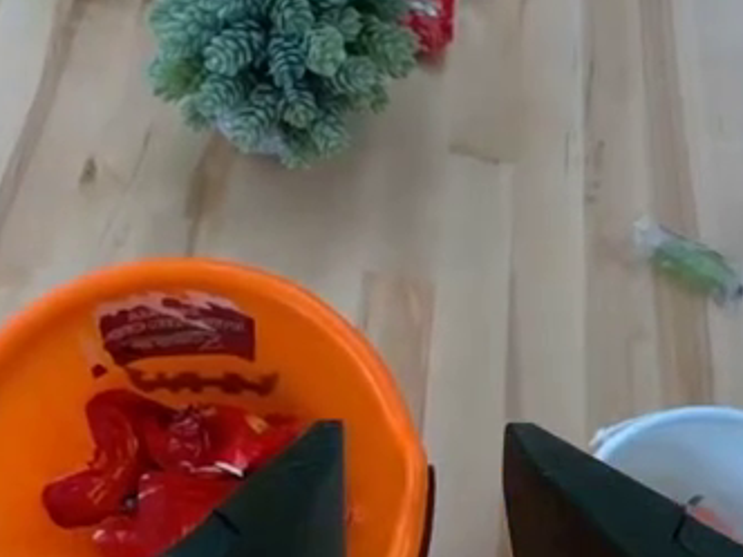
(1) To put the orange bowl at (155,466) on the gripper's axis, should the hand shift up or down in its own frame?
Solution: Down
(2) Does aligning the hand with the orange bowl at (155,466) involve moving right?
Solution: Nope
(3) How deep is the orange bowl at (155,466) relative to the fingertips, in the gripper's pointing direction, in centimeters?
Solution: Around 17.3cm
